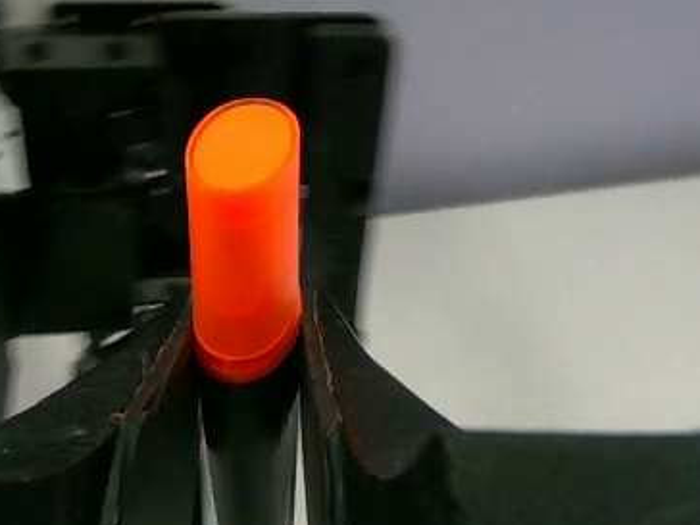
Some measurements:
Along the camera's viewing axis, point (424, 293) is 744 millimeters out.
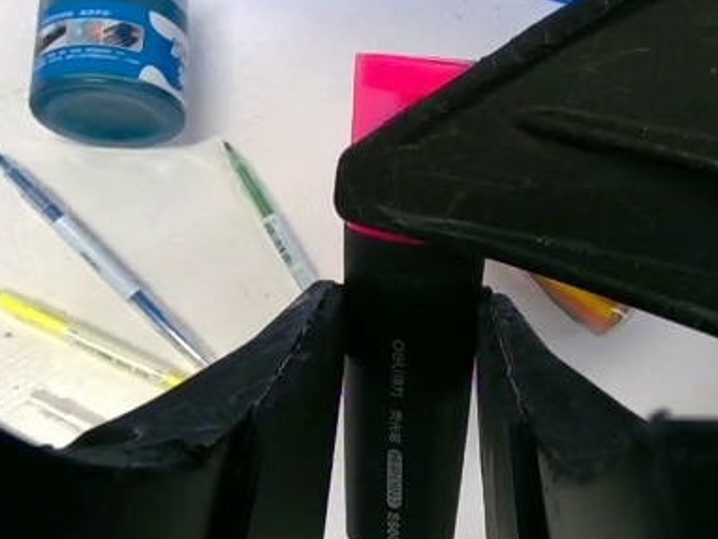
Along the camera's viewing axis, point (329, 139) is 386 millimeters out.
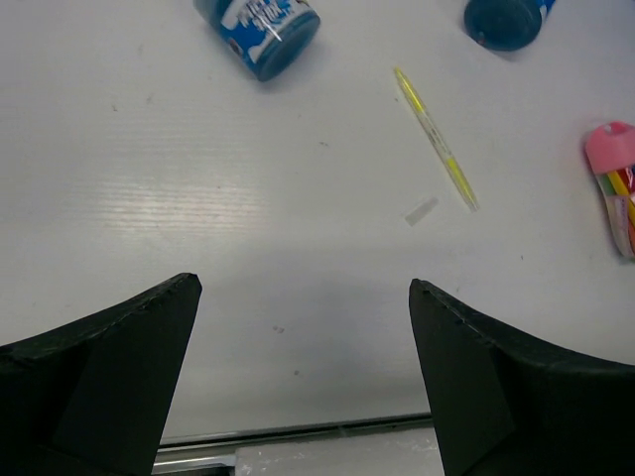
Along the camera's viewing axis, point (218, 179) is 315 millimeters out.
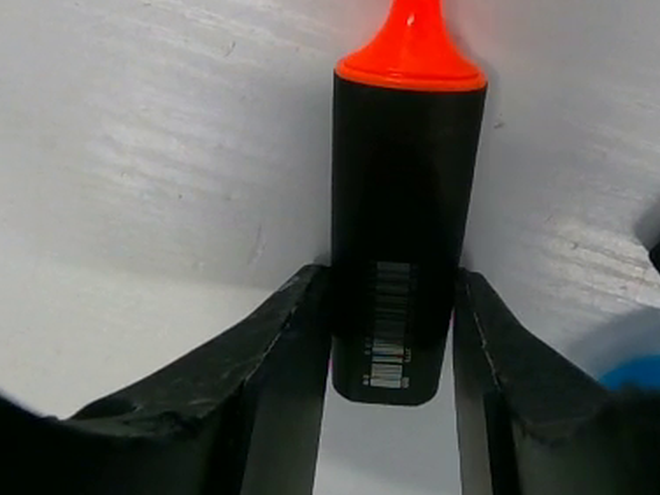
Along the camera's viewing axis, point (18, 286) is 163 millimeters out.
